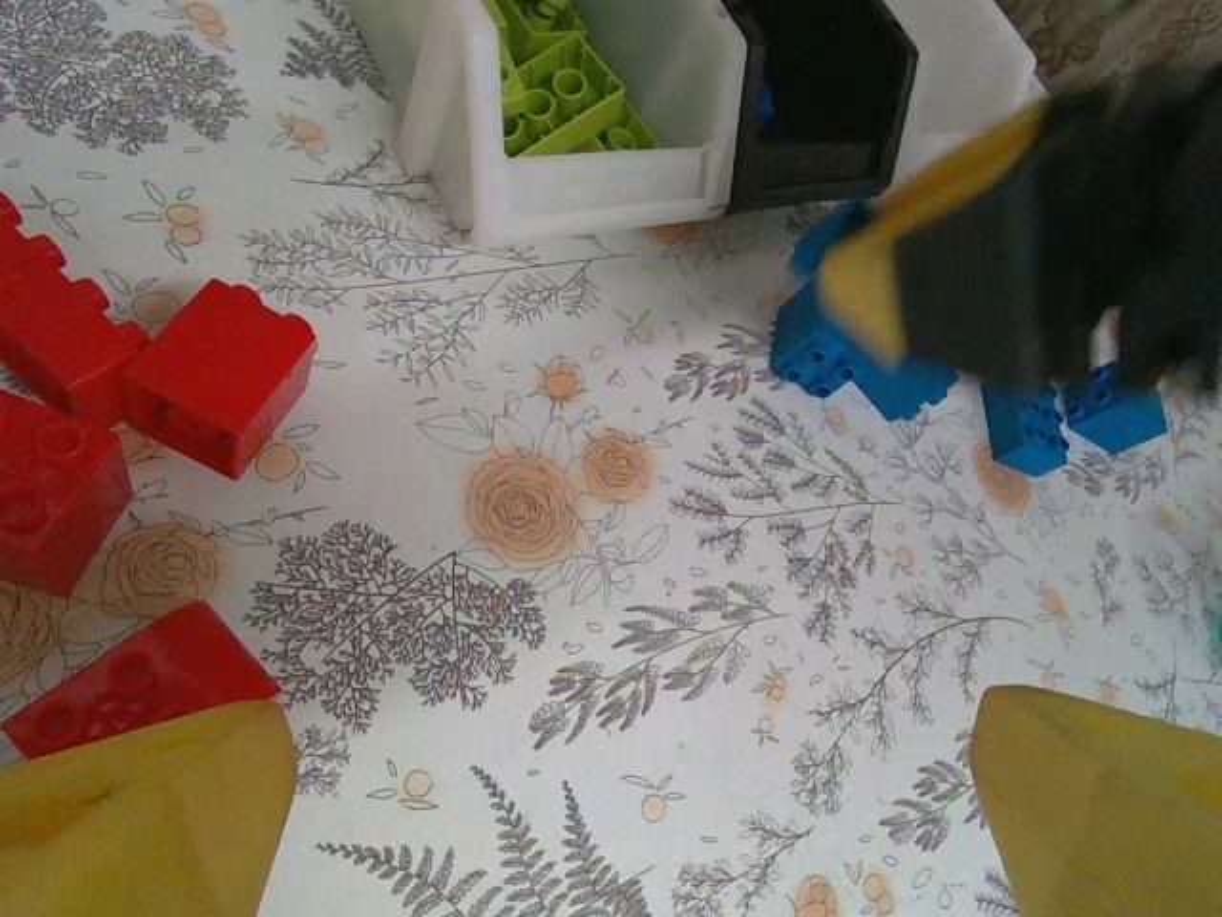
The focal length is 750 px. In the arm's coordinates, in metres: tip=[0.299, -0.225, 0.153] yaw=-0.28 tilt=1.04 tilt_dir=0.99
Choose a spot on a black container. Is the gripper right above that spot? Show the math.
Black container: pixel (825, 86)
Where the gripper would land: (410, 811)
Offset right in the picture ≈ 0.162 m
Offset up in the picture ≈ 0.347 m
Picture right, in the arm's axes = (cos(yaw), sin(yaw)) = (cos(-0.28), sin(-0.28)) = (0.961, -0.276)
Picture up, in the arm's axes = (-sin(yaw), cos(yaw)) = (0.276, 0.961)
Move = offset right * picture right + offset up * picture up = 0.162 * (0.961, -0.276) + 0.347 * (0.276, 0.961) = (0.251, 0.289) m
Goal = tip + move = (0.299, -0.225) + (0.251, 0.289) = (0.550, 0.064) m
Length of the move = sqrt(0.251^2 + 0.289^2) = 0.383 m
Lined up (within 0.02 m)? 0.383 >= 0.02, so no
